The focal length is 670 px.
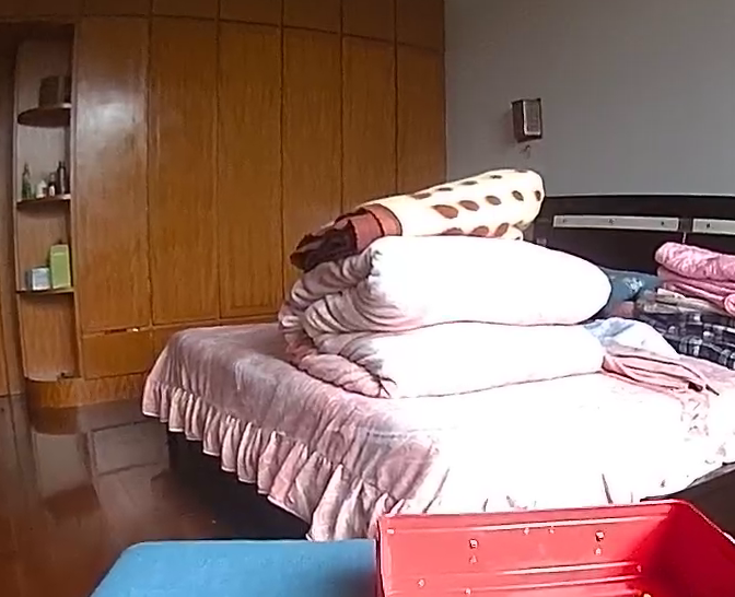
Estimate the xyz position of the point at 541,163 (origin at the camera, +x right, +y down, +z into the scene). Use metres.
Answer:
(0.929, -0.753, 3.516)

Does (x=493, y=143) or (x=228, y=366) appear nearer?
(x=228, y=366)

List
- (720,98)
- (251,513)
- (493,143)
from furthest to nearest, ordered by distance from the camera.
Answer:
1. (493,143)
2. (720,98)
3. (251,513)

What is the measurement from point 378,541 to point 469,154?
12.466ft

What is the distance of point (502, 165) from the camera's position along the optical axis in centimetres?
378.6

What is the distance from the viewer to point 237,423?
1.69m

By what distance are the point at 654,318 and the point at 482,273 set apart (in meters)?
0.90

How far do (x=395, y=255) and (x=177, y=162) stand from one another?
2452 millimetres

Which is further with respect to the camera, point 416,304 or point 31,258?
point 31,258

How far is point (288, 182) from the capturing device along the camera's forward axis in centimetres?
370.2

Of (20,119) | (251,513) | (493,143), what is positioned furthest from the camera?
(493,143)

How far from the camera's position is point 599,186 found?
125.21 inches

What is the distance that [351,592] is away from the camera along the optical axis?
1.537 ft

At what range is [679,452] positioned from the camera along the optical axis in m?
1.34

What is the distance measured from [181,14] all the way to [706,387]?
3.12 m

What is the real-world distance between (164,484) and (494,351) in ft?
4.56

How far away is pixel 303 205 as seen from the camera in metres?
3.75

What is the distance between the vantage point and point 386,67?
3.96 meters

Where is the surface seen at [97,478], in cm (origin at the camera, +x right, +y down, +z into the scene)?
(-98.8, 62.4, 224.5)

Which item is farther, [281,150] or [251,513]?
[281,150]

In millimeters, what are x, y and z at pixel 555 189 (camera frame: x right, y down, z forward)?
(980, -599, 3446)

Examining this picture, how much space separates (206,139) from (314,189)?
0.68 meters

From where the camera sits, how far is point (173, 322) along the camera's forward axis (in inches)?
134.59
